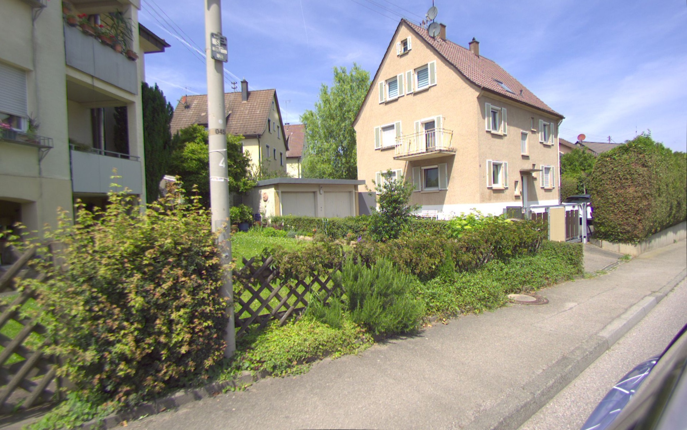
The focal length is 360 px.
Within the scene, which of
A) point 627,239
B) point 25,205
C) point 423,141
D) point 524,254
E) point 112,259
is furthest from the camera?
point 423,141

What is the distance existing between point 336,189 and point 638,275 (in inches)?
553

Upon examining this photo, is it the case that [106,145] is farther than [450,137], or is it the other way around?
[450,137]

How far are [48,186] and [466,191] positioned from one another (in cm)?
1621

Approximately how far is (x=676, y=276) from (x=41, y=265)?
11425mm

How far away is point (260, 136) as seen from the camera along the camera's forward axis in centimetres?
3288

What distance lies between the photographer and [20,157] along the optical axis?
7.68 meters

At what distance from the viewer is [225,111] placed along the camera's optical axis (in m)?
2.95

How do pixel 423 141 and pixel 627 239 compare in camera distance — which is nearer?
pixel 627 239

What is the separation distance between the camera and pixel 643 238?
11.8 meters

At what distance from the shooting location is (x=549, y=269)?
24.3 ft

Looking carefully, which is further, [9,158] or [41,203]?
[41,203]

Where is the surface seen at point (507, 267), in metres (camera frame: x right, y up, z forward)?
(3.02, -0.98, 6.37)

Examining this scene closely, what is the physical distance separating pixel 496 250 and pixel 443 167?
1244 centimetres

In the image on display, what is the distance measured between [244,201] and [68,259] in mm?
17156

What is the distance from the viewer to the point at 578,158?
27550mm

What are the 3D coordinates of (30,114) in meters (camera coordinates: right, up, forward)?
(-6.97, 2.09, 8.04)

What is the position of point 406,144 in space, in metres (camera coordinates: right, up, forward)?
(3.92, 3.68, 20.53)

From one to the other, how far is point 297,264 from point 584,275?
21.2 ft

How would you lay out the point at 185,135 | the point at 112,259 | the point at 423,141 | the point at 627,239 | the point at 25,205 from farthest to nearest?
the point at 423,141 → the point at 185,135 → the point at 627,239 → the point at 25,205 → the point at 112,259

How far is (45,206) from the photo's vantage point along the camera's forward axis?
821 centimetres

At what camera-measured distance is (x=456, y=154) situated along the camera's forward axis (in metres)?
18.0

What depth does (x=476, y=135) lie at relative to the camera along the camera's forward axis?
1720 cm
